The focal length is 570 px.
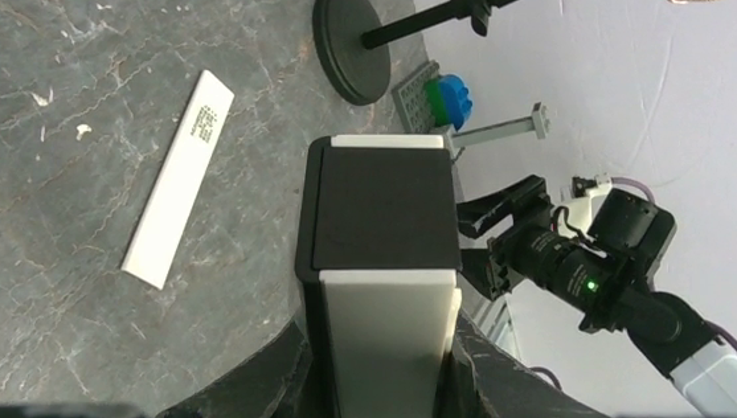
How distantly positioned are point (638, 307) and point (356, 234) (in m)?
0.482

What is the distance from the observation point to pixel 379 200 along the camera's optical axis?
8.5 cm

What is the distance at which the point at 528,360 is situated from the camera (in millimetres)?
879

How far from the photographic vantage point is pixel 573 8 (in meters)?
0.674

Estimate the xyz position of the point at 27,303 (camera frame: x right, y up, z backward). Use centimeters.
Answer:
(-16.5, -4.6, -27.8)

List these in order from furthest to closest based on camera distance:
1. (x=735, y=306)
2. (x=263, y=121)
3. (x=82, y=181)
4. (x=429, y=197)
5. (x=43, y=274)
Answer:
(x=735, y=306) → (x=263, y=121) → (x=82, y=181) → (x=43, y=274) → (x=429, y=197)

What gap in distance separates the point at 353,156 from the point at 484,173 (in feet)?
2.373

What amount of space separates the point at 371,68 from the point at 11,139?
1.149 ft

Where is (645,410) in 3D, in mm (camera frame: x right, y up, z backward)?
(410, -299, -813)

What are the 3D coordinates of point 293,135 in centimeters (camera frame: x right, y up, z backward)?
(-6.2, 6.0, -47.5)

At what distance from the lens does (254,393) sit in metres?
0.081

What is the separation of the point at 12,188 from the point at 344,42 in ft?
1.072

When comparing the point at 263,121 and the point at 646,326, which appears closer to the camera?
the point at 263,121

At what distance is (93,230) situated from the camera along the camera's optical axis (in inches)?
12.37

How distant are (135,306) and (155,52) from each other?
159mm

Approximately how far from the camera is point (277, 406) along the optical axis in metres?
0.076

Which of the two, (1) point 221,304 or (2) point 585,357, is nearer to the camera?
(1) point 221,304

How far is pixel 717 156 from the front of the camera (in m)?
0.660

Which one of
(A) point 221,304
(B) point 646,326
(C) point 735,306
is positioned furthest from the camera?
(C) point 735,306

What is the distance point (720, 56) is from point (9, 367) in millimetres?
710

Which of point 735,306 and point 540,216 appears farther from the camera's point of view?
point 735,306

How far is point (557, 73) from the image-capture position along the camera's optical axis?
70.7cm

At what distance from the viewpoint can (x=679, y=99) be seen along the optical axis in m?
0.658
